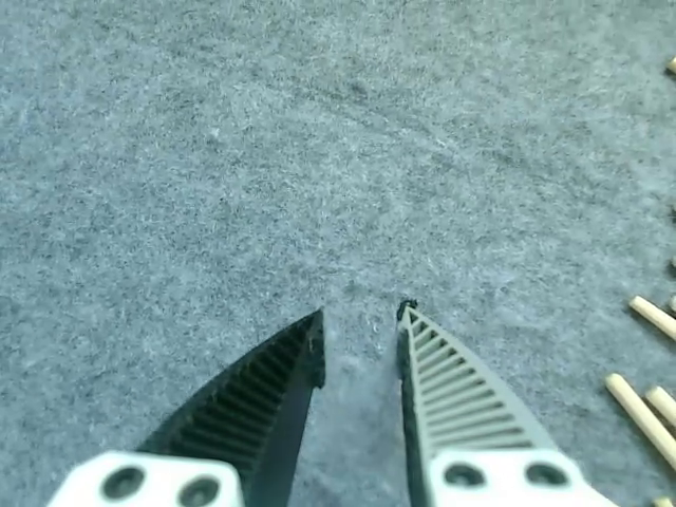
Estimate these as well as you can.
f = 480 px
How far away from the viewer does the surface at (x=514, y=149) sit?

Roughly 17.3 centimetres

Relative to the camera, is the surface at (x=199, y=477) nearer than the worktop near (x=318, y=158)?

Yep

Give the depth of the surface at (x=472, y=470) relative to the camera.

Roughly 7.5 centimetres

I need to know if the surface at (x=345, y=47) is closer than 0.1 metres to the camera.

Nope

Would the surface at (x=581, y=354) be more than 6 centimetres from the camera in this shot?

Yep

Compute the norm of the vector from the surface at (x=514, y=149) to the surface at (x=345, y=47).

Roughly 7.8 centimetres

